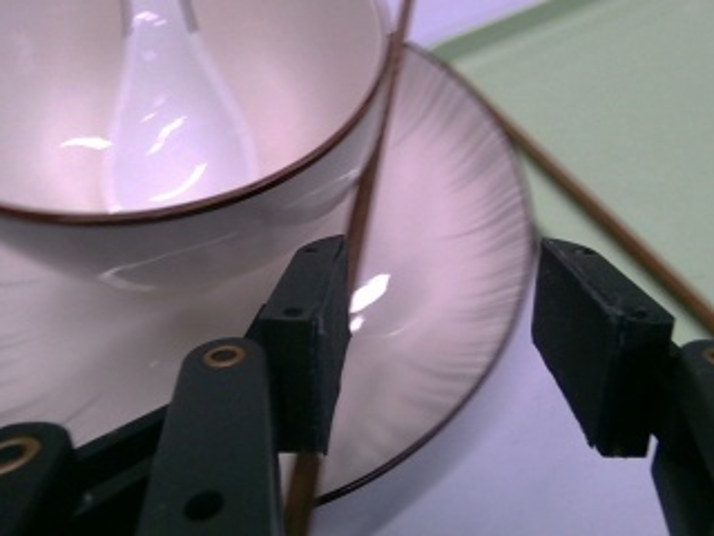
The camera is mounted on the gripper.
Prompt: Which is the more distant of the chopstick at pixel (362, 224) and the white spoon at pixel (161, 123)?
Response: The chopstick

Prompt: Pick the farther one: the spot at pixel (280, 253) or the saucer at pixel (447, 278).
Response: The saucer at pixel (447, 278)

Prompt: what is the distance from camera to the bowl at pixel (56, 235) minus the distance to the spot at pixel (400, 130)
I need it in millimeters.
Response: -92 millimetres

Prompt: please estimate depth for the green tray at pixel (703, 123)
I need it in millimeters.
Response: 208 millimetres

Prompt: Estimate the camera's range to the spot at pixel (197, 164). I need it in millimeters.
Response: 149 millimetres

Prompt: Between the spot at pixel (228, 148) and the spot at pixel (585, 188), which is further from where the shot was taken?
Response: The spot at pixel (585, 188)

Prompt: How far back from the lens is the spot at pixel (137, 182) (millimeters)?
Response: 148 millimetres

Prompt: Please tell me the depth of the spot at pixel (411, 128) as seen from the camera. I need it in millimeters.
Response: 185 millimetres

